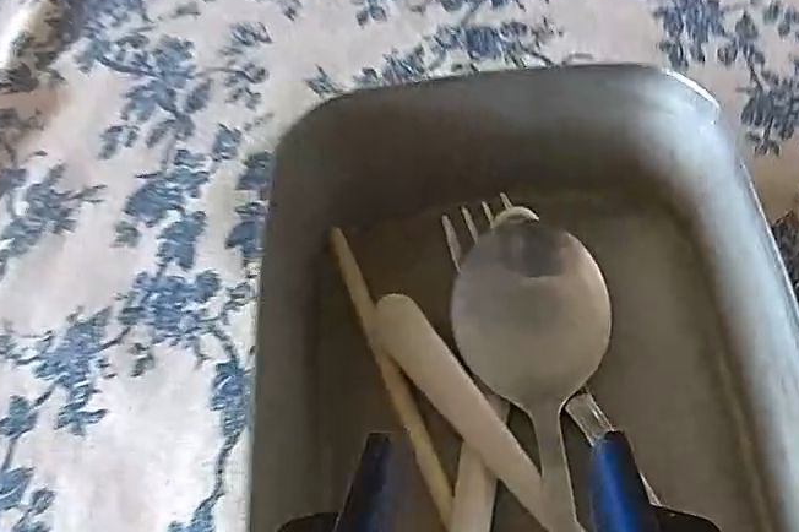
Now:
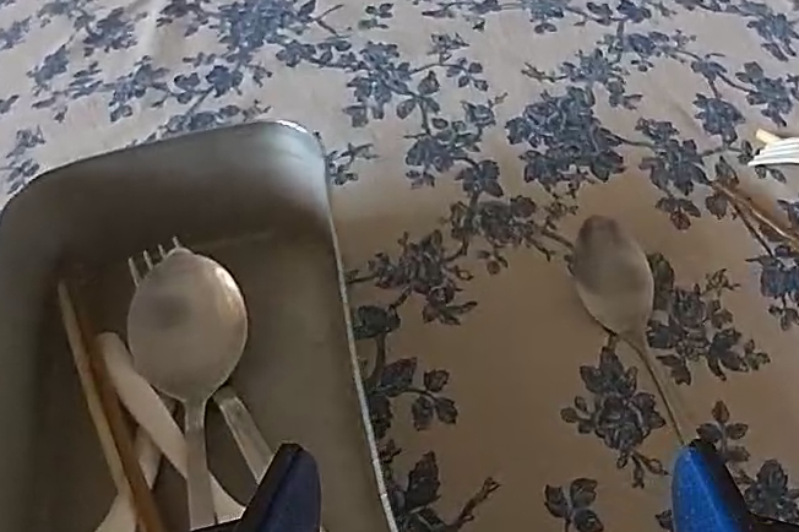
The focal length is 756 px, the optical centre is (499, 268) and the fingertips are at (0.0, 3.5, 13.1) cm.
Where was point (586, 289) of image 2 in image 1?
out of view
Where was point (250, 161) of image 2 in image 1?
[603, 111]
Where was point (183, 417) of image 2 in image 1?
[528, 430]
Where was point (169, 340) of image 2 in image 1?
[517, 332]
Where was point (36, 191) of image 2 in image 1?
[324, 117]
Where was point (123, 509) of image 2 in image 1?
out of view
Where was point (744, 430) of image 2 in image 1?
out of view
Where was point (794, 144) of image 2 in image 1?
out of view
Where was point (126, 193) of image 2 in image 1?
[439, 134]
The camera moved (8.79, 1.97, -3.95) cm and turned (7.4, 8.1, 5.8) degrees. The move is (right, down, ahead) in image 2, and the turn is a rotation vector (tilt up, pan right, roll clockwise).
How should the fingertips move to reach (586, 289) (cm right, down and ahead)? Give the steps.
In image 1: out of view, so can't triangulate
Depth by eye ≈ 27.0 cm
Right of the camera = (x − centre x) × depth / focal length = (586 − 499) × 27.0 / 756 = 3.1 cm
Down from the camera = (y − centre y) × depth / focal length = (289 − 268) × 27.0 / 756 = 0.8 cm
Offset = (right, down, depth) − fingertips = (3.1, 0.8, 27.0) − (0.0, 3.5, 13.1) = (3.1, -2.7, 13.9) cm
Between the fingers? no
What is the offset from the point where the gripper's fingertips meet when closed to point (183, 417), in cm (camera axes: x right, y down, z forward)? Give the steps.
In image 1: (528, 430)
Lens distortion: too large to triangulate
Depth by eye ≈ 22.7 cm
Right of the camera ≈ -10.3 cm
Down from the camera ≈ 4.8 cm
Offset = (right, down, depth) − fingertips = (-10.3, 4.8, 22.7) − (0.0, 3.5, 13.1) = (-10.3, 1.3, 9.6) cm
Between the fingers? no
